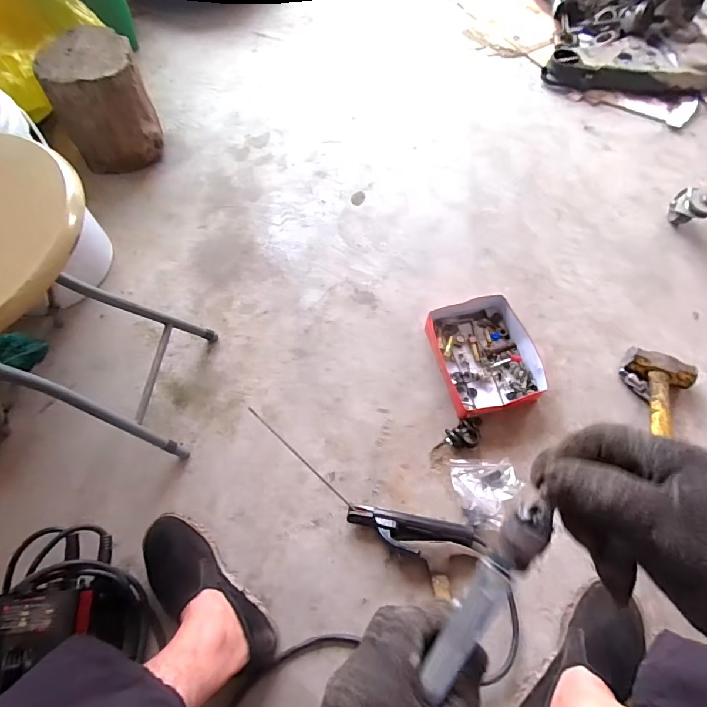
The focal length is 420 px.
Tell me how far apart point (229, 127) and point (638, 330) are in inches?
42.99

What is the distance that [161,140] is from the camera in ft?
3.488

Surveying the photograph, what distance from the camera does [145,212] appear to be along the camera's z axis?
98.8 cm

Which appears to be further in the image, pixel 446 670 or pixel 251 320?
pixel 251 320

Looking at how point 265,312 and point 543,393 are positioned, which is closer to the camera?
point 543,393

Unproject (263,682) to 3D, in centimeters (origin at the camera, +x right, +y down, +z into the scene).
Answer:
(-12.4, 45.4, 58.3)

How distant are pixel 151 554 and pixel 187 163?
0.905 m

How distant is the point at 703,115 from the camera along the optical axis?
3.479ft

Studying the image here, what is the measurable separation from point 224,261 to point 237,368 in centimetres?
27.2

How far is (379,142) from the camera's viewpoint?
3.476ft

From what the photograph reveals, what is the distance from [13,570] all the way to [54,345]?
0.391 meters

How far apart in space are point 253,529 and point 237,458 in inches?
4.74

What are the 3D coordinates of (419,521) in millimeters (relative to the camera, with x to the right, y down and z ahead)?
(103, 262, 657)

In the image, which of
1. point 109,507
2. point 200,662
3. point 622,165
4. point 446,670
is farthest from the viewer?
point 622,165

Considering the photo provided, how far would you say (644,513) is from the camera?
0.207 metres

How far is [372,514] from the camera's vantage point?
2.146 feet

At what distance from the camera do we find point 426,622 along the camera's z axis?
28.1cm

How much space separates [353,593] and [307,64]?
52.90 inches

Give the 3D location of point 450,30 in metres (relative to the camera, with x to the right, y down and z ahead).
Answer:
(0.289, -0.965, 1.261)

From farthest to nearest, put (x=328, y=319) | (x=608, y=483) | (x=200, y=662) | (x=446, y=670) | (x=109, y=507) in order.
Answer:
(x=328, y=319) > (x=109, y=507) > (x=200, y=662) > (x=446, y=670) > (x=608, y=483)

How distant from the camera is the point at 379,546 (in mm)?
665

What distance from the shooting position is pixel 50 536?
1.983 feet

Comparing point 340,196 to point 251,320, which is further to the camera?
point 340,196
